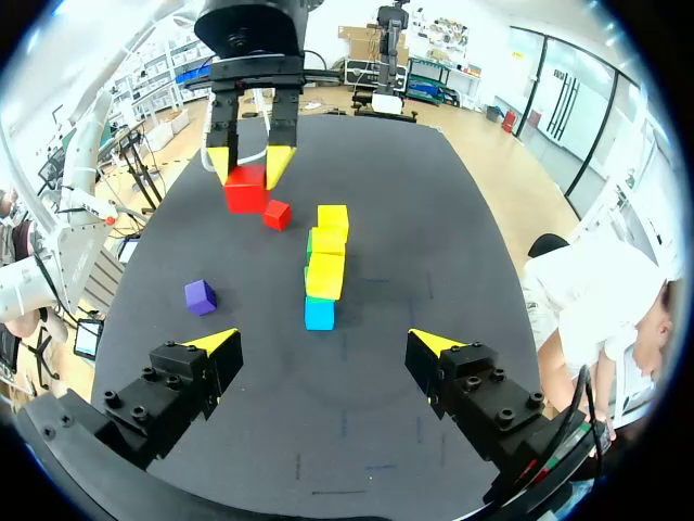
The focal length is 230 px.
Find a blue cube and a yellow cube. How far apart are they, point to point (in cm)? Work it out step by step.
Blue cube: at (319, 315), depth ~ 23.3 cm
Yellow cube: at (331, 214), depth ~ 23.4 cm
Gap across the image ~ 10.5 cm
Depth gap = 23.4 - 23.3 = 0.1 cm
Straight-line distance = sqrt(gap across the image**2 + depth gap**2) = sqrt(10.5**2 + 0.1**2) = 10.5 cm
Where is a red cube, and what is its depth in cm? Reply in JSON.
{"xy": [246, 194], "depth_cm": 16.3}
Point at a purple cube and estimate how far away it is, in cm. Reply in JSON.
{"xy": [201, 301], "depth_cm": 23.2}
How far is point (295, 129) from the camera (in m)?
0.156
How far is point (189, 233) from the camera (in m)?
0.327
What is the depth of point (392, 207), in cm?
36.9
